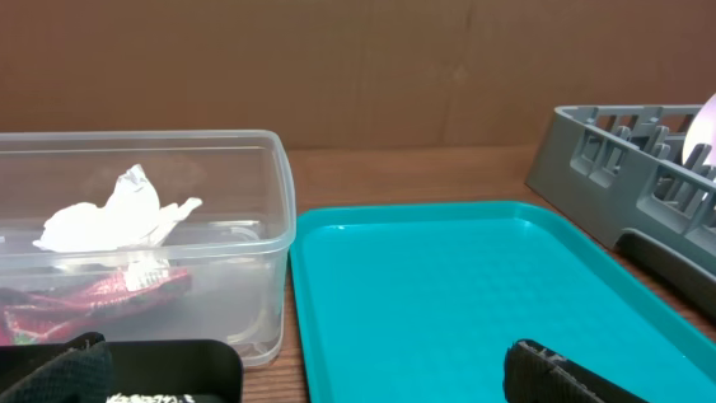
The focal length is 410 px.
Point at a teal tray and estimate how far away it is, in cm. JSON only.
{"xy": [434, 282], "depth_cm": 37.4}
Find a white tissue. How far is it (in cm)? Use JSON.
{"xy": [129, 223], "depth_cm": 34.4}
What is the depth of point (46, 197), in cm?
39.2
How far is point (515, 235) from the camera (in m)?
0.443
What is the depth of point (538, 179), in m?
0.537
